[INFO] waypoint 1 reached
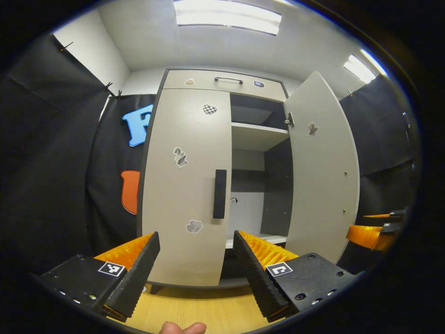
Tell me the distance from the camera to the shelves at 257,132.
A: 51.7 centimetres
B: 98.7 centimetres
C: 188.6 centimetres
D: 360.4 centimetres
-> A: 51.7 centimetres
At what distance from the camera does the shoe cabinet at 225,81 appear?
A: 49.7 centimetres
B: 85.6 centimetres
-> A: 49.7 centimetres
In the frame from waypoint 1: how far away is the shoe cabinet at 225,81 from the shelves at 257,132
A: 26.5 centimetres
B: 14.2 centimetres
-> A: 26.5 centimetres
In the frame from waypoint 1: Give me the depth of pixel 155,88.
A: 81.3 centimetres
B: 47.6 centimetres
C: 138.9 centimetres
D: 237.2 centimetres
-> C: 138.9 centimetres
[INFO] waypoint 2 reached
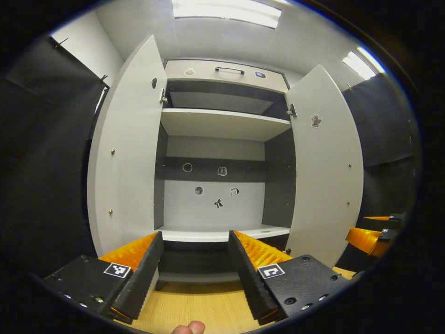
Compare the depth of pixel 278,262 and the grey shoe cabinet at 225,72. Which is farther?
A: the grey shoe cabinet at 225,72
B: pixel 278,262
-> A: the grey shoe cabinet at 225,72
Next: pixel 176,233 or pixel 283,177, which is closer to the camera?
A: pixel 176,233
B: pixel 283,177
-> A: pixel 176,233
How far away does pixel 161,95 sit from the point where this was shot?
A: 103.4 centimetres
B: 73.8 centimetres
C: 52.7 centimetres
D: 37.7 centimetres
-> D: 37.7 centimetres
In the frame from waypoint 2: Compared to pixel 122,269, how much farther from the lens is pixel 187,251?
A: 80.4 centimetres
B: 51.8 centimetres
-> B: 51.8 centimetres
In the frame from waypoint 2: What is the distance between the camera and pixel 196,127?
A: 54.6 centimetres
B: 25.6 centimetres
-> A: 54.6 centimetres
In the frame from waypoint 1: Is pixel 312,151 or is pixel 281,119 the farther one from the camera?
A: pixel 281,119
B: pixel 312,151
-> A: pixel 281,119
